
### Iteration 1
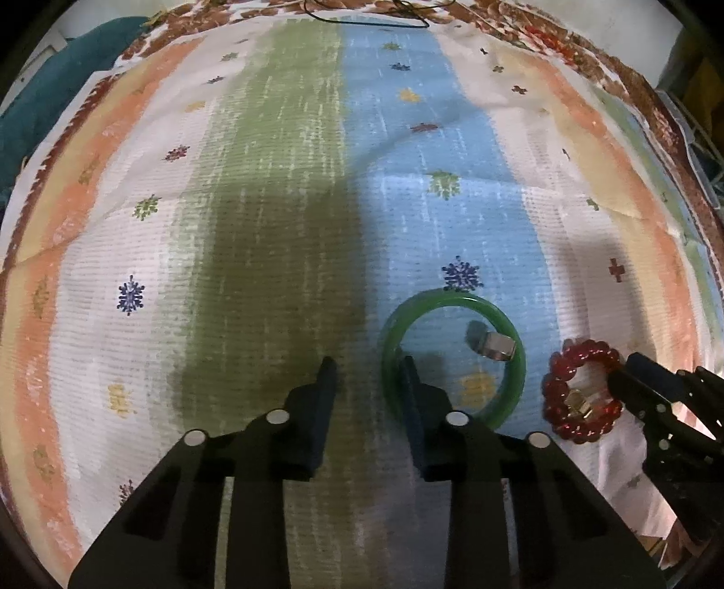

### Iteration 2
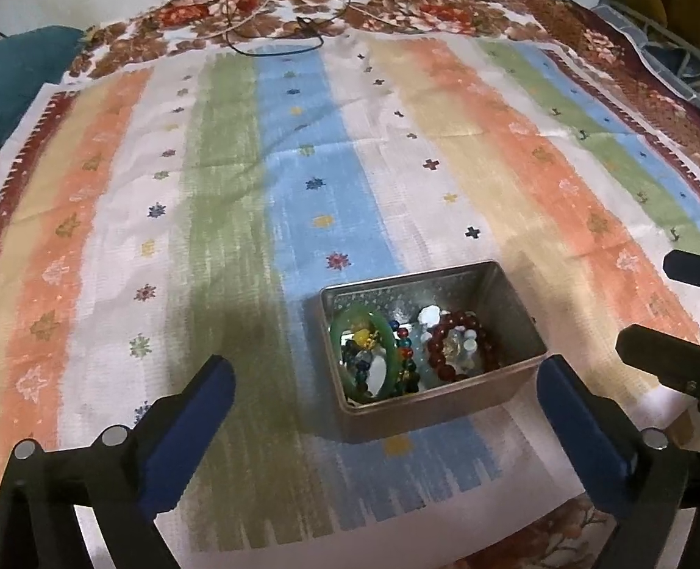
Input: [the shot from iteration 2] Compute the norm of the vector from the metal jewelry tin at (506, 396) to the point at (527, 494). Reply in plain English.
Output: My estimate is 8 cm.
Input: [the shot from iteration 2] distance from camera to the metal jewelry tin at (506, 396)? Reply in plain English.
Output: Depth: 26 cm.
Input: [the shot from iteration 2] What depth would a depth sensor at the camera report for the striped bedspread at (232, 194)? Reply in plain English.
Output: It's about 40 cm away.
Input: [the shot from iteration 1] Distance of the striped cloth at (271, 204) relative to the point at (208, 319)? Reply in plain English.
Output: Around 7 cm, point to point.
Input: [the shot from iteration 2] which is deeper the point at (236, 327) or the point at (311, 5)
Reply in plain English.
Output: The point at (311, 5).
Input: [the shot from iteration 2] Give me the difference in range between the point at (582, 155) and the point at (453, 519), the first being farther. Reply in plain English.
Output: 28 cm.
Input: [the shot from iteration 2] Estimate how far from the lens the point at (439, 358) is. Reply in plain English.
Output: Its depth is about 28 cm.
